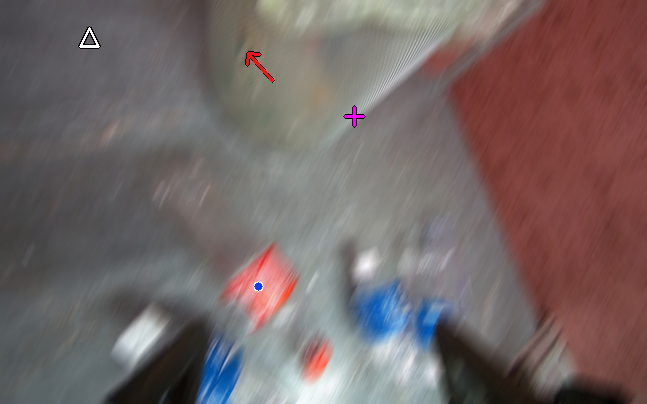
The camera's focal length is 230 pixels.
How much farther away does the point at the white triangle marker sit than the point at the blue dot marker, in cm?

5.0 cm

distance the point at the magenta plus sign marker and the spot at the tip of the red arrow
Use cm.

13.7 cm

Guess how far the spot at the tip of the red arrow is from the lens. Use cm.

21.6 cm

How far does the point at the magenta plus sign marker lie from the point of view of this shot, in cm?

28.9 cm

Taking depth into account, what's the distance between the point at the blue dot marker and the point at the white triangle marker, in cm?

33.2 cm

